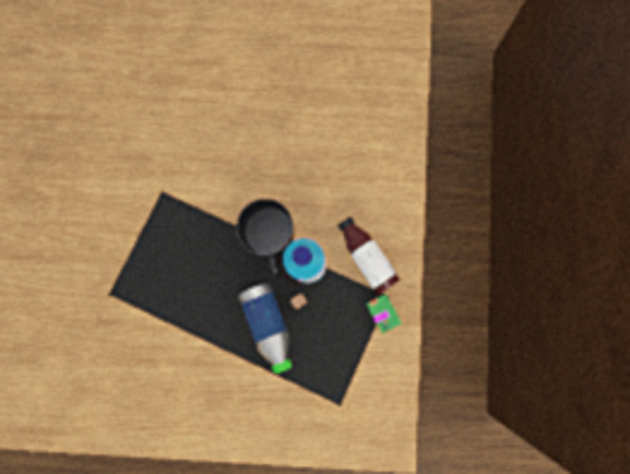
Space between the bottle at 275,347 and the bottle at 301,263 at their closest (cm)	4.2 cm
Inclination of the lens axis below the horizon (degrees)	83 degrees
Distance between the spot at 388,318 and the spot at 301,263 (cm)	22.9 cm
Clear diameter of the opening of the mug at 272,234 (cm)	9.2 cm
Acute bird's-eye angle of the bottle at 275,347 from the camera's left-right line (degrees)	69 degrees
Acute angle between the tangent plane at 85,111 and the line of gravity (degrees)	90 degrees
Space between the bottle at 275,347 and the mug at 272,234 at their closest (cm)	1.6 cm
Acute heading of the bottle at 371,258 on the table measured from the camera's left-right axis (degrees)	56 degrees
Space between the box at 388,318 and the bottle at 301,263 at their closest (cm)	9.2 cm
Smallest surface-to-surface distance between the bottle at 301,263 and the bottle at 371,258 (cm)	4.0 cm
